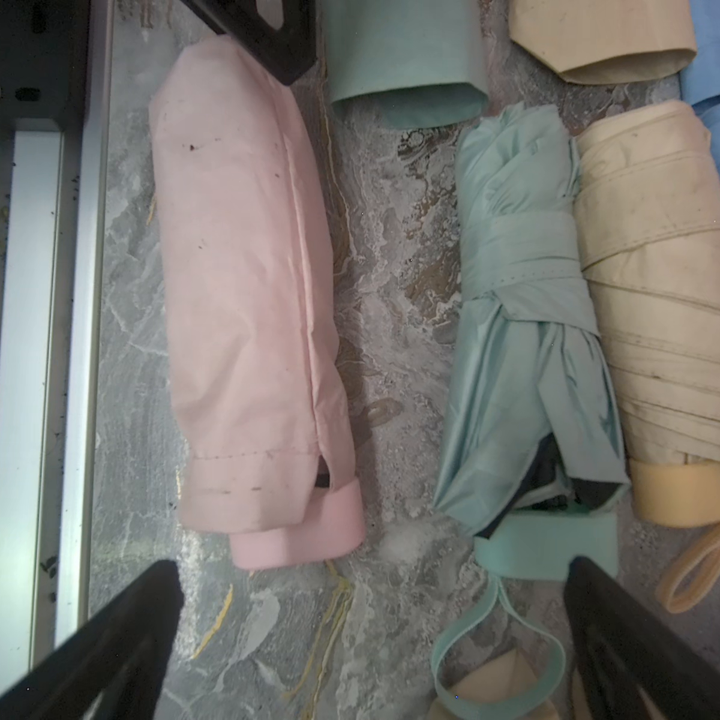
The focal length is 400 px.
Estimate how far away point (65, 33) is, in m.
0.183
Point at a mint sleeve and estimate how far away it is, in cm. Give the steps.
Location: (402, 62)
Opposite edges: (326, 65), (485, 65)
Span in the image = 485 - 326 = 159 px
Real span ≈ 6.8 cm
Depth = focal length × real span / span in the image = 400 × 6.8 / 159 = 17.1 cm
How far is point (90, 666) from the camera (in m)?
0.068
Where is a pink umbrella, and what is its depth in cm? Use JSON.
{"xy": [307, 528], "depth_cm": 14.7}
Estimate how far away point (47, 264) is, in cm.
18.3
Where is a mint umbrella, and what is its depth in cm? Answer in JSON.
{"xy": [525, 349], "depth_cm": 14.5}
